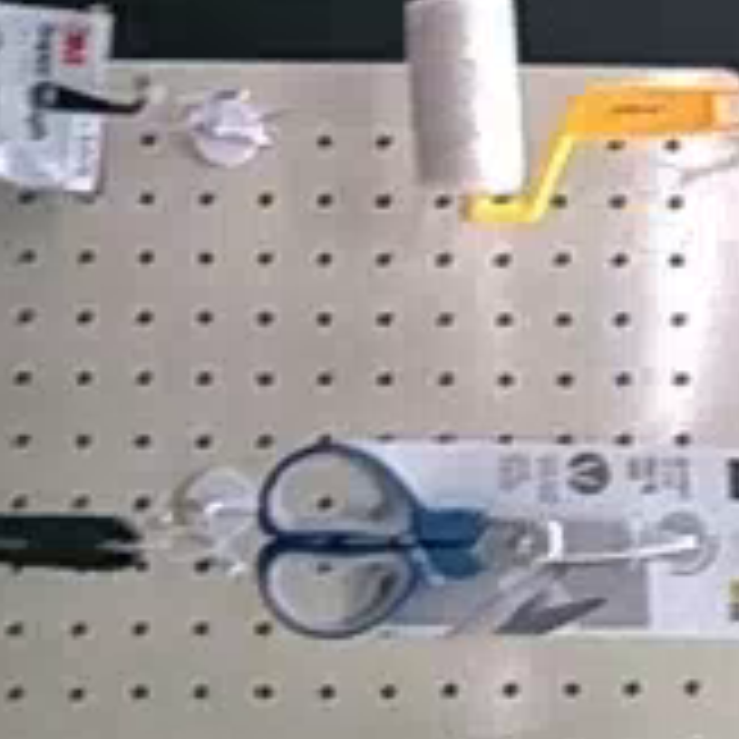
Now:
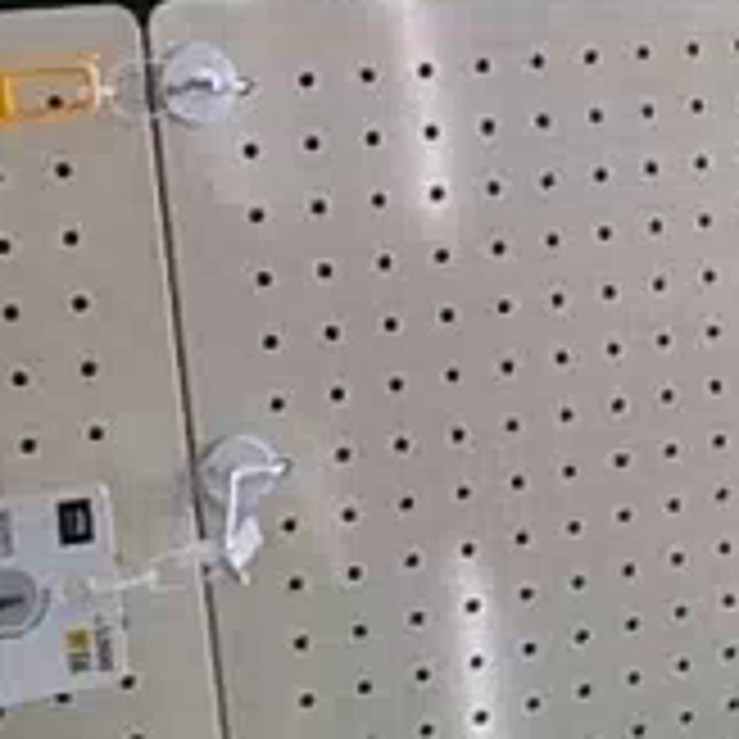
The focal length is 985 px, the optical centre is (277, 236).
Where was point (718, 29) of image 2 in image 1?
out of view
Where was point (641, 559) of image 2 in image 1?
out of view
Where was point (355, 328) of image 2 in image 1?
out of view
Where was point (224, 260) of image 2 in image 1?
out of view
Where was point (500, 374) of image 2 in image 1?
out of view
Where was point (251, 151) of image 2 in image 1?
out of view
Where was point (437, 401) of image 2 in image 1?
out of view
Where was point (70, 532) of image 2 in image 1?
out of view
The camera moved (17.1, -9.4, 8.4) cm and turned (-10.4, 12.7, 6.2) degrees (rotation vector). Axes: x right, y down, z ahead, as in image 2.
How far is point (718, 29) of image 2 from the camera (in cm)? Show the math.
Same point in image 1: out of view, so can't triangulate
Depth ≈ 49.3 cm
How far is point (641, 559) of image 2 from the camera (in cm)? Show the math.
Same point in image 1: out of view, so can't triangulate
Depth ≈ 50.0 cm
